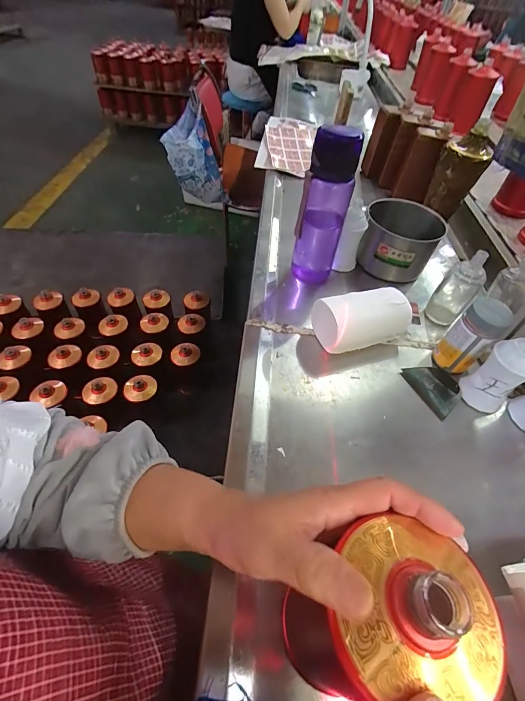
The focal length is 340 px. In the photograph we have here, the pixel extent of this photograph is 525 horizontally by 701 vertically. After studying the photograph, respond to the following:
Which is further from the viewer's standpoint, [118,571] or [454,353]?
[454,353]

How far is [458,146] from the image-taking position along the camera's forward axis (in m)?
0.652

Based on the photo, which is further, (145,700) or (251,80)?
(251,80)

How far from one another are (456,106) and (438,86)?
5.16 inches

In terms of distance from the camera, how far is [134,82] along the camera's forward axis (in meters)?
2.160

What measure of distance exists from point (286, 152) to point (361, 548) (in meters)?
0.943

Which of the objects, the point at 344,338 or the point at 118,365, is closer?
the point at 344,338

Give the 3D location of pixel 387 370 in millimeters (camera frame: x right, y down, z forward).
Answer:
(181, 30, 483)

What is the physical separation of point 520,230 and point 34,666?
0.952 meters

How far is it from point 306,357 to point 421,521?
30.8 centimetres

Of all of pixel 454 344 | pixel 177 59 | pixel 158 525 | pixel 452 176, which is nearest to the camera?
pixel 158 525

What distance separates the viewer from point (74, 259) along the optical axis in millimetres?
1482

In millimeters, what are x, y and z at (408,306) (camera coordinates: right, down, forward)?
(212, -63, 486)

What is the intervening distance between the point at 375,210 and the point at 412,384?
0.343 m

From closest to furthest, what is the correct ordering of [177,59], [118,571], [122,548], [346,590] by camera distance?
[346,590], [122,548], [118,571], [177,59]

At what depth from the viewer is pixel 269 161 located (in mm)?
869

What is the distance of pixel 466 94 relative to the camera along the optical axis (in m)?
1.143

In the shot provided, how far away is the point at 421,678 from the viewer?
0.479 feet

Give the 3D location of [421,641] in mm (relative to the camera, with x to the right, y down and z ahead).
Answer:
(73, 133, 151)

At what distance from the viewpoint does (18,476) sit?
24.8 centimetres

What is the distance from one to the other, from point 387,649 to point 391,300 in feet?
1.336

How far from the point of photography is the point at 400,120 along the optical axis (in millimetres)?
764

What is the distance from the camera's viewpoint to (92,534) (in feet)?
0.795
